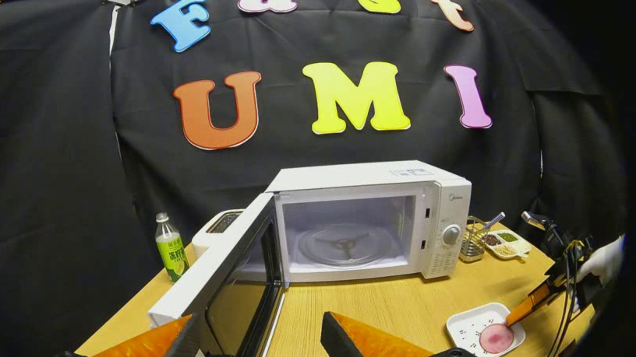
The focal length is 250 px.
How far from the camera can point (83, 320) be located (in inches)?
16.34

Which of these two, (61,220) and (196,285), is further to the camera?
(61,220)

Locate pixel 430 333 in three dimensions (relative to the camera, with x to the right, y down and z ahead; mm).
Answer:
(208, 277, 311)

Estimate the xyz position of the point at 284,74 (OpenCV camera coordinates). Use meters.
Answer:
(-0.097, -0.409, 0.782)

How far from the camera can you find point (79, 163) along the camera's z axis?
1.712ft

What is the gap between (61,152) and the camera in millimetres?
461

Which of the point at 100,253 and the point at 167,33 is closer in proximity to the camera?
the point at 100,253

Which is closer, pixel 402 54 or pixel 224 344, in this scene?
pixel 224 344

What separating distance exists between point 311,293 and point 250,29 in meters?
0.960

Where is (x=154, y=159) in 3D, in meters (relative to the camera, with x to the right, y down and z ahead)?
(-0.552, -0.091, 0.723)

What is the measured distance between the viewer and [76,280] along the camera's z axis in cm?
44.8

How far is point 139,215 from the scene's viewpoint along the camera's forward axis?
0.734 m

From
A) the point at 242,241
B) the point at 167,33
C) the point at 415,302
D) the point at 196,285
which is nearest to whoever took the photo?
the point at 196,285

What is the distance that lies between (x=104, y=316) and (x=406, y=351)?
1000 mm

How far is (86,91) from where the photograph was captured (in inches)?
20.73

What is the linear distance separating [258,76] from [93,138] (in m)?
0.616

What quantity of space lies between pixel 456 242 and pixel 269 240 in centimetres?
37.8

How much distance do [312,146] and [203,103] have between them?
405 millimetres

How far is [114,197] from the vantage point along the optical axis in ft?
2.103

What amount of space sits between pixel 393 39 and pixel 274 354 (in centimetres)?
110.6

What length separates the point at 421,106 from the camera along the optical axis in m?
0.823

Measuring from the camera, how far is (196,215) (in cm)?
77.9

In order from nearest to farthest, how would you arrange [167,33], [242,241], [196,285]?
1. [196,285]
2. [242,241]
3. [167,33]
